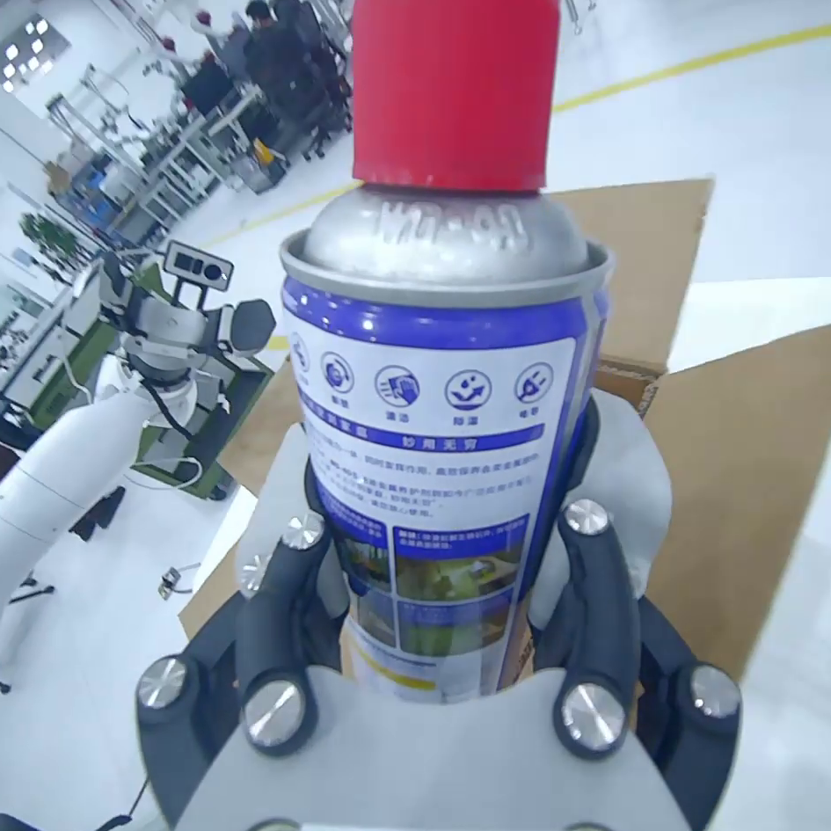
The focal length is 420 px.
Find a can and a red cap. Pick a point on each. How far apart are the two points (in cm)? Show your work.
Can: at (444, 321), depth: about 5.9 cm
Red cap: at (452, 60), depth: about 5.3 cm
Gap in the image plane: about 3.4 cm
Depth gap = 5.9 - 5.3 = 0.6 cm
Straight-line distance = sqrt(gap in the image plane^2 + depth gap^2) = sqrt(3.4^2 + 0.6^2) = 3.5 cm
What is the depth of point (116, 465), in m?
0.439
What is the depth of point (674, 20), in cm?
199.5
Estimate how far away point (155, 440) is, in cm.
173.4
